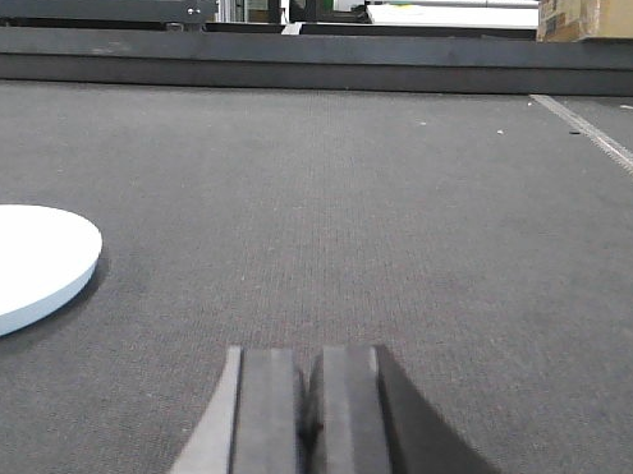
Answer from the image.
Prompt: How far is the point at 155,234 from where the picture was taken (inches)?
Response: approx. 19.9in

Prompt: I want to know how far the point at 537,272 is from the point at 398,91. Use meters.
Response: approx. 0.550m

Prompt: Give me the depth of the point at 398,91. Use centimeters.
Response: approx. 95.0cm

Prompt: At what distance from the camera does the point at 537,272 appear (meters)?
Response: approx. 0.460m

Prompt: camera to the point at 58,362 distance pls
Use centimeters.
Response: approx. 35.4cm

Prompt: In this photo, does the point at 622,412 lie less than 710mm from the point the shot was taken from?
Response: yes

